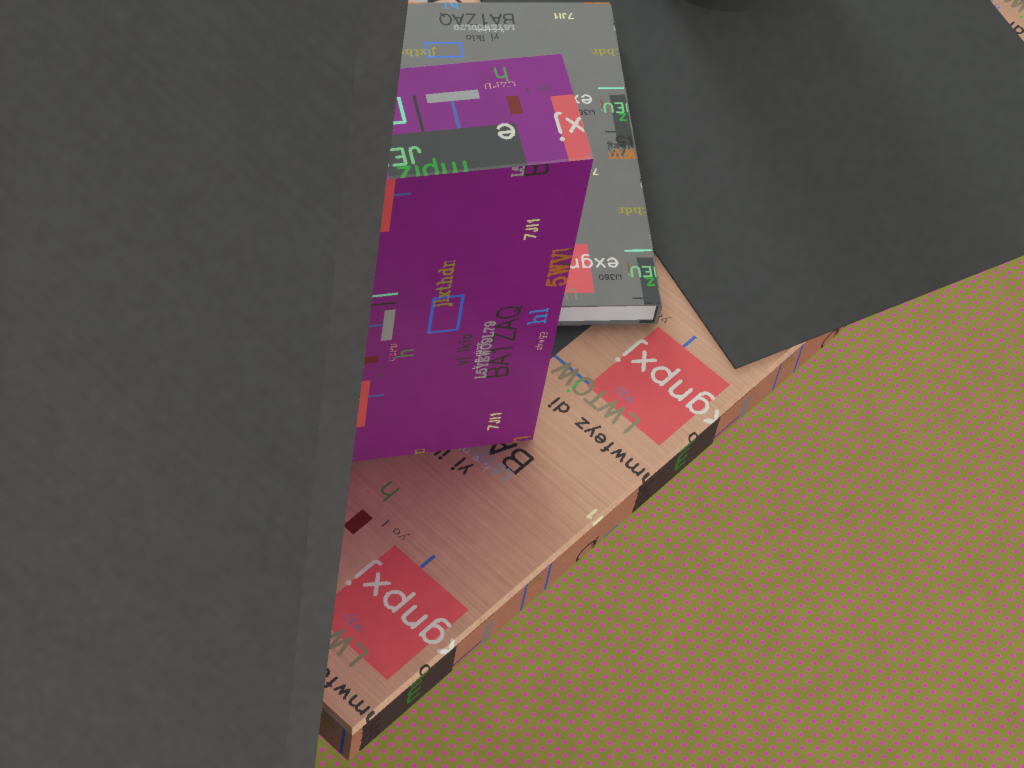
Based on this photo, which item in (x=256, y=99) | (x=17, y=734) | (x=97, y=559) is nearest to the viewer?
(x=256, y=99)

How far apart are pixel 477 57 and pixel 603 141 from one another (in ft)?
0.271

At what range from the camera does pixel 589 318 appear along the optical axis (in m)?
1.352

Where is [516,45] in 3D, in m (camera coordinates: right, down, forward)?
(0.002, -0.177, 1.433)

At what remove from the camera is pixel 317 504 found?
38.40 inches

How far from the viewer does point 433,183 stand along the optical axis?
3.710 feet

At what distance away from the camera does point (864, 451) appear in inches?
96.79

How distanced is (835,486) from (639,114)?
1.047 meters

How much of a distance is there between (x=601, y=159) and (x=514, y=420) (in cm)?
17.2

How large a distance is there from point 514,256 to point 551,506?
156 millimetres

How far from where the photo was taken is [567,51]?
1.434 meters

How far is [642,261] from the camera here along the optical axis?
1.359 metres

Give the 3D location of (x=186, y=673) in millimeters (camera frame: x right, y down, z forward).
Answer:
(-137, 121, 1151)

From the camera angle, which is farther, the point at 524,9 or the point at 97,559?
the point at 524,9

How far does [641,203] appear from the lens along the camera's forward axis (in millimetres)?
1381

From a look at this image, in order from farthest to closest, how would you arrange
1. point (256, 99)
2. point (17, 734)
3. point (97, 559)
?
point (17, 734)
point (97, 559)
point (256, 99)

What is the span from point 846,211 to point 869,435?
107.4 cm

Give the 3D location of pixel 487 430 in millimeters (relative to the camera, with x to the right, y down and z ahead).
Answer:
(-12, 22, 1295)

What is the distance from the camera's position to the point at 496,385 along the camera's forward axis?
49.81 inches

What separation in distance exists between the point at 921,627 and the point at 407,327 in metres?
1.237

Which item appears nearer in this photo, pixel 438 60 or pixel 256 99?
pixel 256 99

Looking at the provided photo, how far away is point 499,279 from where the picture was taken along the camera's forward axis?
1197 millimetres
